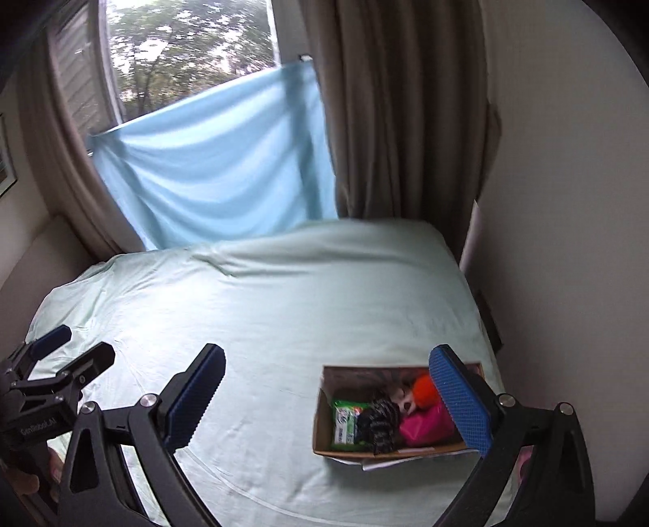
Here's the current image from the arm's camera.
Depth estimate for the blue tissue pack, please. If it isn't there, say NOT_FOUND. NOT_FOUND
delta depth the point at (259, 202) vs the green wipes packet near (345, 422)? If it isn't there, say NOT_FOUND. approx. 26.1 inches
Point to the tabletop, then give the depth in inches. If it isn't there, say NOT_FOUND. NOT_FOUND
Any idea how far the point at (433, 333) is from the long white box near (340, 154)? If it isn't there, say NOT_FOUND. NOT_FOUND
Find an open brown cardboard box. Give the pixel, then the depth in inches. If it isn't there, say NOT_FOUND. (325, 426), 15.6 inches
